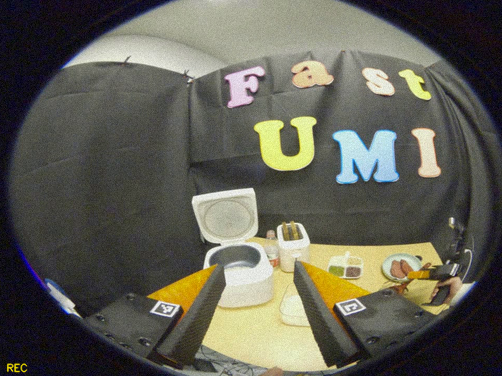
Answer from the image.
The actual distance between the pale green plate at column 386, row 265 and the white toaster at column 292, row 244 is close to 18 inches.
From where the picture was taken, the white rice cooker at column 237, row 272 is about 19 inches away.
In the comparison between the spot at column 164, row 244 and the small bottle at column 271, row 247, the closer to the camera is the small bottle at column 271, row 247.
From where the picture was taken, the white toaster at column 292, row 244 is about 25 inches away.
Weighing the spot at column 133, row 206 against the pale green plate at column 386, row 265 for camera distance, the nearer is the pale green plate at column 386, row 265.
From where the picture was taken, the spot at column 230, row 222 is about 27 inches away.
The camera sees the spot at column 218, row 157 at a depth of 42 inches.
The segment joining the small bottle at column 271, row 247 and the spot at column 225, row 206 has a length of 11 inches.
